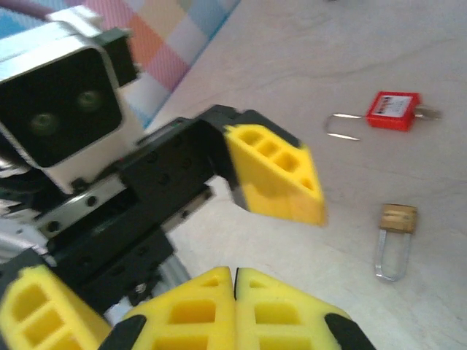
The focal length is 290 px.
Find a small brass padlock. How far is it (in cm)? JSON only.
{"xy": [398, 218], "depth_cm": 27.3}
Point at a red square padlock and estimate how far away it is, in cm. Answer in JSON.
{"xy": [391, 111], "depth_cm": 31.6}
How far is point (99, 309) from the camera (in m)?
0.15
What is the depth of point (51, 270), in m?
0.11
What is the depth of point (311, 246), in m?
0.33
